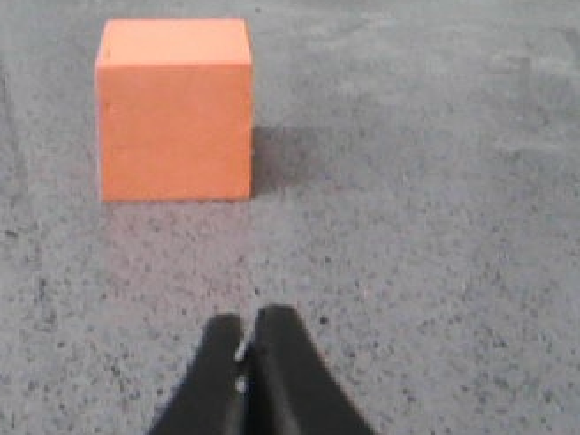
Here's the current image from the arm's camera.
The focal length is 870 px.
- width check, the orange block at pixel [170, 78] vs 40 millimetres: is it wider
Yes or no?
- yes
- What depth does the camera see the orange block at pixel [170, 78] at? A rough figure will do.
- 13 inches
